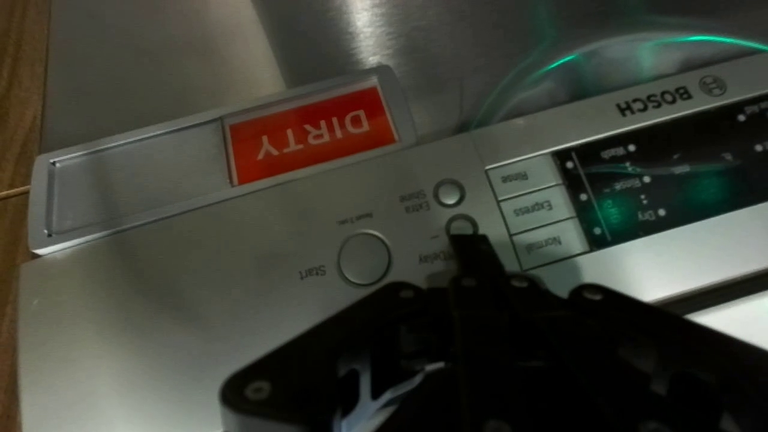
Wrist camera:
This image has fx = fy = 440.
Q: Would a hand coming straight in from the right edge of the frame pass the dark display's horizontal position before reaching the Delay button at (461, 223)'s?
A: yes
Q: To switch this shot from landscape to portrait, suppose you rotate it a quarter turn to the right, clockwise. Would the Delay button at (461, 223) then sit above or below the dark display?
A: above
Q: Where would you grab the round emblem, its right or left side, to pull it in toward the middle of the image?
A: left
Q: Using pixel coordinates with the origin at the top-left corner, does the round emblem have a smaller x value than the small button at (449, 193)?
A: no
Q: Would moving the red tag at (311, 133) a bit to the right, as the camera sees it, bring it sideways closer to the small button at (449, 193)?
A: yes
